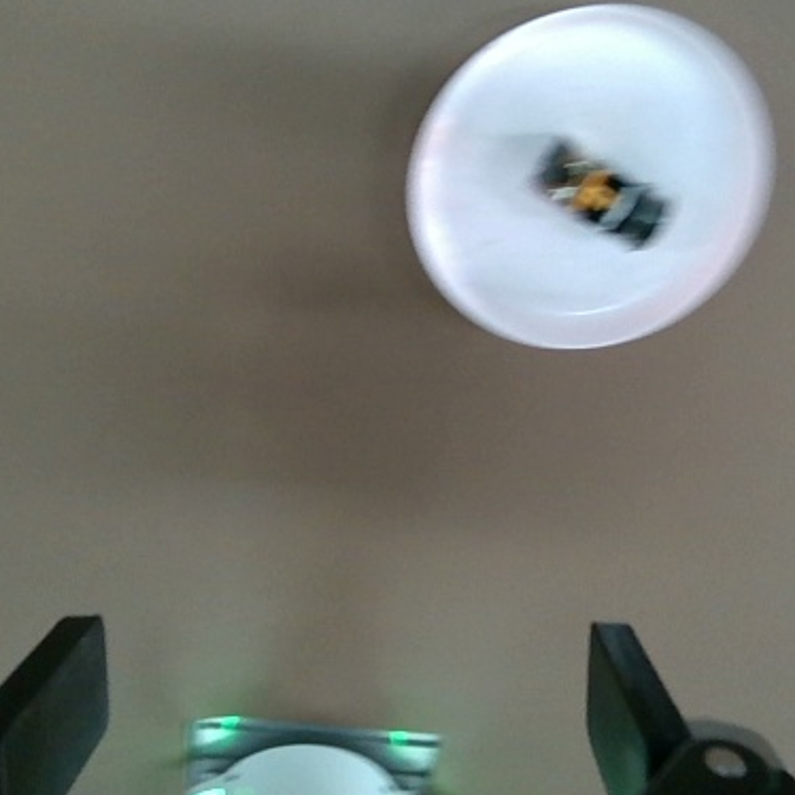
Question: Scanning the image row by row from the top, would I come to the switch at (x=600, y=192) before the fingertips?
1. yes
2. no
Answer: 1.

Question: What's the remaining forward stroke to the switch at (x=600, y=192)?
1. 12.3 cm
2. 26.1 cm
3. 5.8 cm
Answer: 2.

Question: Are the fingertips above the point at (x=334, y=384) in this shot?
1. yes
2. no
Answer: 2.

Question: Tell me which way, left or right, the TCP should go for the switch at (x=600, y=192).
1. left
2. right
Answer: 2.

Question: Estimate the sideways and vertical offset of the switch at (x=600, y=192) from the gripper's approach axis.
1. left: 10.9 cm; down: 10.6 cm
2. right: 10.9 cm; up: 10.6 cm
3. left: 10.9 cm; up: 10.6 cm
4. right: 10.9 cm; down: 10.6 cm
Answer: 2.

